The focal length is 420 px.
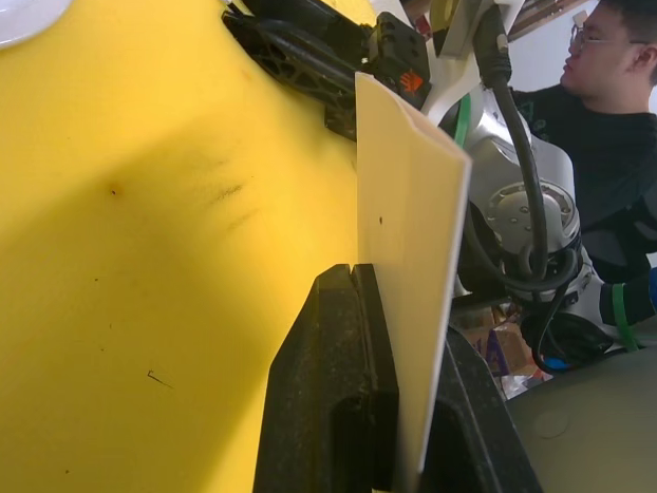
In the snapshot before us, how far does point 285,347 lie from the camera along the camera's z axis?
0.221ft

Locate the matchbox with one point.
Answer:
[412,235]

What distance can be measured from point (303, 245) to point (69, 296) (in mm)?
96

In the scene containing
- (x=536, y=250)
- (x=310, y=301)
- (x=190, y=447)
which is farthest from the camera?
(x=536, y=250)

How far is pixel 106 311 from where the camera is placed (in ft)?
0.32

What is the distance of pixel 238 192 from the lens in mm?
152

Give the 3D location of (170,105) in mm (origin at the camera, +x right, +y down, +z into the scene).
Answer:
(-53, -47, 138)

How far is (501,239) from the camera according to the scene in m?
0.27

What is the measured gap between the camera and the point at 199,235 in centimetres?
13.0

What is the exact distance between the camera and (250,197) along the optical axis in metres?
0.16

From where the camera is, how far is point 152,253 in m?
0.12

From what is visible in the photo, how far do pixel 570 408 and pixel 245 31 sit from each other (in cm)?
24.8

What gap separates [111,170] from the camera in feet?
0.37

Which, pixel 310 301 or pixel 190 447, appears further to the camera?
pixel 190 447

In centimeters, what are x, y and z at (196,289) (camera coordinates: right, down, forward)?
(-3.9, 1.3, 12.3)

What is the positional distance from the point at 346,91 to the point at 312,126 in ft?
0.08

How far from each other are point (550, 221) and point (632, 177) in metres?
0.82

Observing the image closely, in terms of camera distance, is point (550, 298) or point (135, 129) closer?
point (135, 129)
